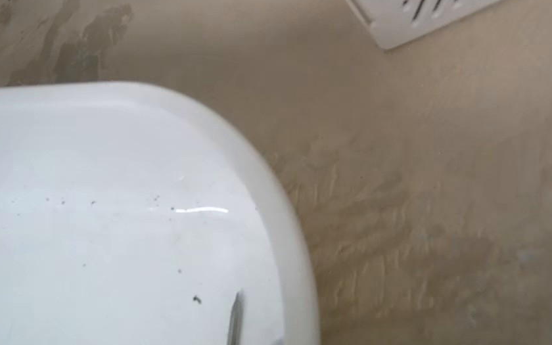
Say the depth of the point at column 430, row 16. 13.1 cm
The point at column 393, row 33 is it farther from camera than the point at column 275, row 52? no
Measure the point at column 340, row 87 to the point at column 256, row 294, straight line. 7.0 cm
